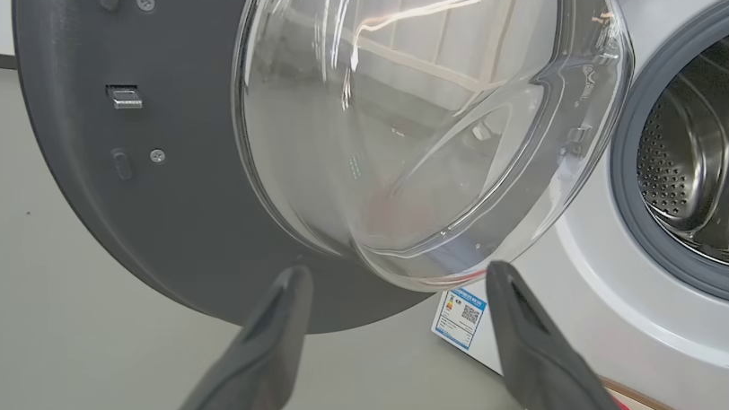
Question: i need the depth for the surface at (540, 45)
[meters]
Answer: The depth is 0.263 m.

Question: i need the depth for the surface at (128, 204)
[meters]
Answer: The depth is 0.207 m.

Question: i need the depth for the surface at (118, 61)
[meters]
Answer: The depth is 0.177 m.

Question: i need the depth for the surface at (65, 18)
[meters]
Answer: The depth is 0.161 m.

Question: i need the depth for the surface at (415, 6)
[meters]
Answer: The depth is 0.207 m.

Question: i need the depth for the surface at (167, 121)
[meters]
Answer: The depth is 0.199 m.

